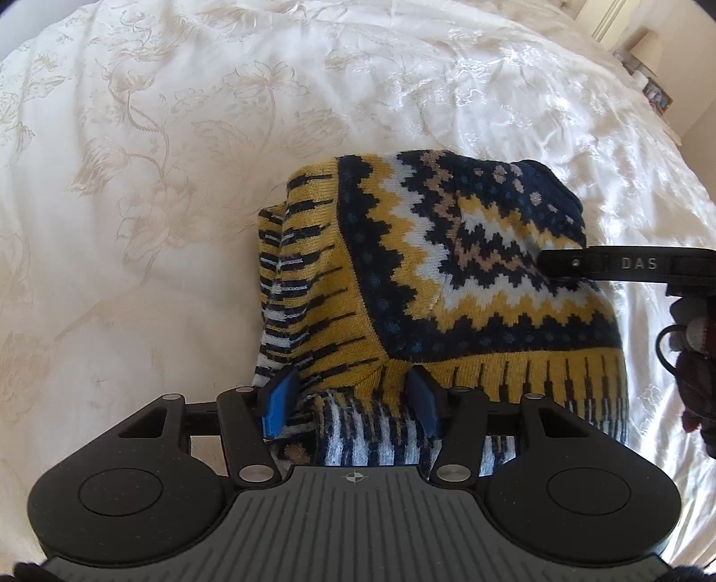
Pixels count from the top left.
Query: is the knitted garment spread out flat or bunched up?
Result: it's loosely folded and bunched up on the bed.
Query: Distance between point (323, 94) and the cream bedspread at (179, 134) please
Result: 12.8 cm.
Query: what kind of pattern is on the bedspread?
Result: a faint floral pattern
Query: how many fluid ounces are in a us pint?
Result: there are 16 us fluid ounces in a us pint.
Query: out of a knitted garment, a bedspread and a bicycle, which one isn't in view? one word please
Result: bicycle
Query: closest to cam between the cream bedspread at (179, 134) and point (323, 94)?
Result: The cream bedspread at (179, 134).
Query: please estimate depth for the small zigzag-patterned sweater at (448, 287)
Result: 16.2 cm.
